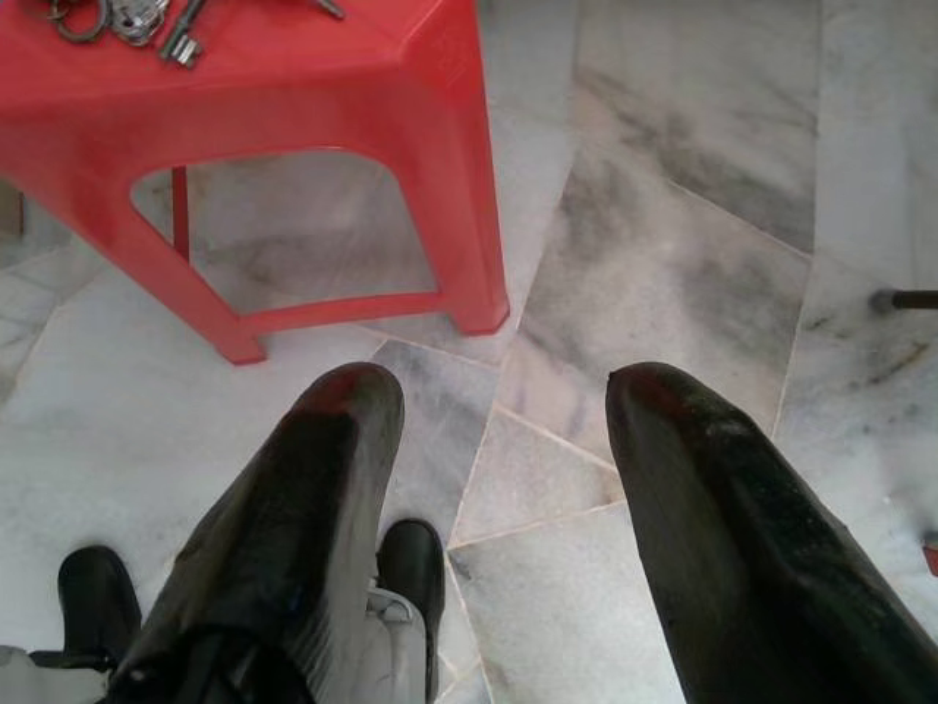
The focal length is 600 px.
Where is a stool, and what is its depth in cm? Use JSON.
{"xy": [309, 103], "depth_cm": 27.8}
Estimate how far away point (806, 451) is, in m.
0.664
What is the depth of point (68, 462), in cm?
66.5
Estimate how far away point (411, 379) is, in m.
0.678
